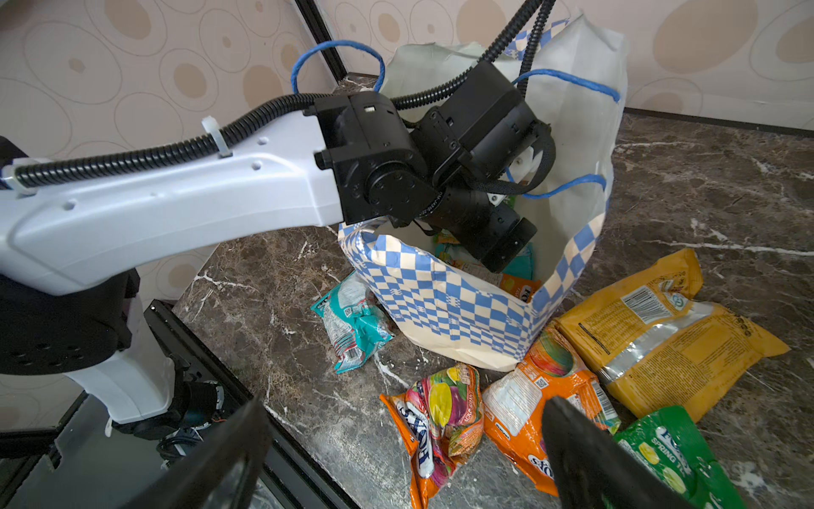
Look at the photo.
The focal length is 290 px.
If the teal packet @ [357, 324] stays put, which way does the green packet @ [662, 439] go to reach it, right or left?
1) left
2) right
1
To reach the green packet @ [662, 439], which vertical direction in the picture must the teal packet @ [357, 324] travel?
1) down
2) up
1
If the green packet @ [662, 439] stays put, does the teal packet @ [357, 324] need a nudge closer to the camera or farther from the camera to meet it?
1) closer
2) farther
1
